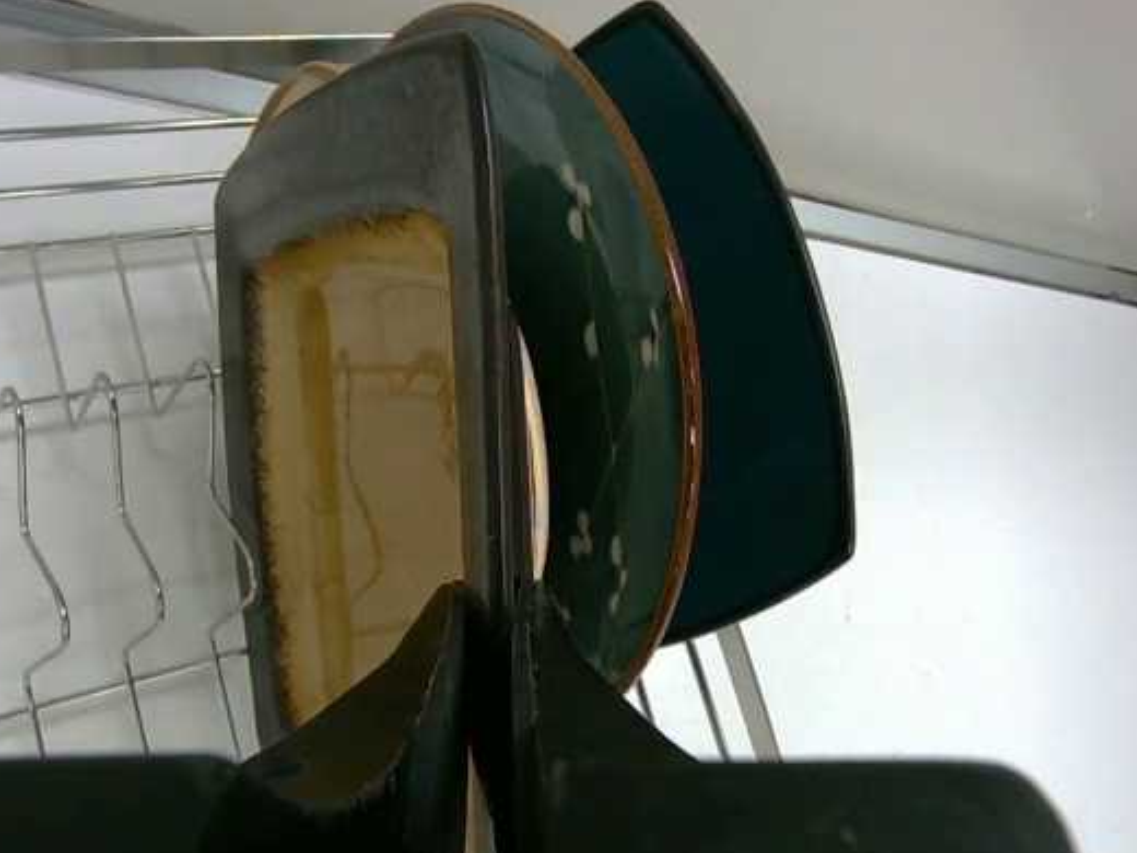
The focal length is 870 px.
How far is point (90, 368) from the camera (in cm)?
34.6
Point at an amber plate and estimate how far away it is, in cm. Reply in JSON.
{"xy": [350, 462], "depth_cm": 21.3}
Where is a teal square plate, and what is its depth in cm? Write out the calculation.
Position in the image: (744, 309)
Edge pixels: (680, 26), (768, 606)
Size in pixels = √((768 - 680)² + (606 - 26)²) = 587 px
Actual size ≈ 15.9 cm
Distance = focal length × actual size / size in pixels = 870 × 15.9 / 587 = 23.6 cm
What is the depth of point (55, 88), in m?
0.368
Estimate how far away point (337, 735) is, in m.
0.082
